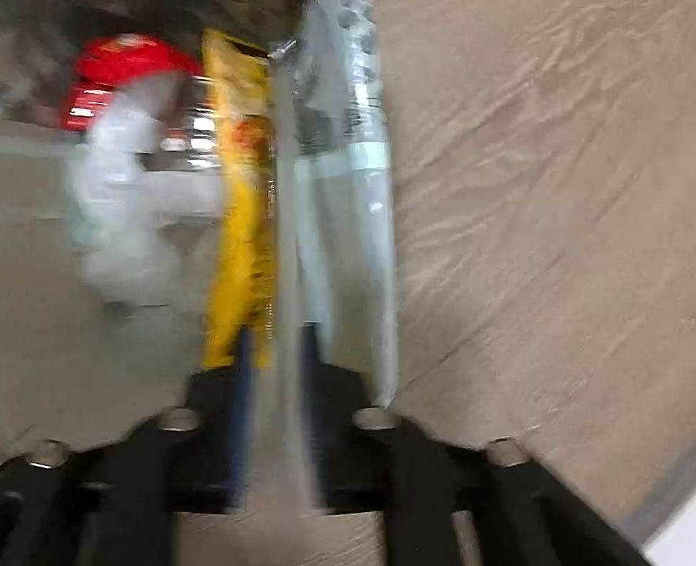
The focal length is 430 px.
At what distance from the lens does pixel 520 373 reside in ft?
1.257

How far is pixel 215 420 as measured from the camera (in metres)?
0.086

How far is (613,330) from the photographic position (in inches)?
15.40

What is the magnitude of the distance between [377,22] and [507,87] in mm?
131

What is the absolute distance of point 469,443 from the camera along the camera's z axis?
38.8 cm

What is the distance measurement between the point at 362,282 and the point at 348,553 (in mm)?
368

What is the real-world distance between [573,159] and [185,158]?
0.342 meters

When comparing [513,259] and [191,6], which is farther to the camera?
[513,259]

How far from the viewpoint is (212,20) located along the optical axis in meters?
0.237

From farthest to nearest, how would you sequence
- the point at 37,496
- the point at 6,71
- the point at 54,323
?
the point at 54,323, the point at 6,71, the point at 37,496

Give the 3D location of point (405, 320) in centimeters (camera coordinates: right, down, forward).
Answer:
(4.9, 3.2, 36.1)

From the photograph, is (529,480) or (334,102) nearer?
(529,480)

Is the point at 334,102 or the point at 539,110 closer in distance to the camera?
the point at 334,102

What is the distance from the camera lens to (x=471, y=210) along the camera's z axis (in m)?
0.355

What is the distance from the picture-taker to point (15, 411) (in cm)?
16.0

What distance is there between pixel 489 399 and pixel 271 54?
0.347 meters

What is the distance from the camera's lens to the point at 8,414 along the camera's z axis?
0.155m

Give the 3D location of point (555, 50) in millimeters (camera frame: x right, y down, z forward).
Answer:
(216, -217, 346)

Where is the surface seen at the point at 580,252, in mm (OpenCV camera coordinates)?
(227, -22, 374)

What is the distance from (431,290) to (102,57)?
0.309 meters

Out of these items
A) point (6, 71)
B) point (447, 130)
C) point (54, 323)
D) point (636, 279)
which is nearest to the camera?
point (6, 71)

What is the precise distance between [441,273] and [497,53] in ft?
0.681

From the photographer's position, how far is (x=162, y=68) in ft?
0.744
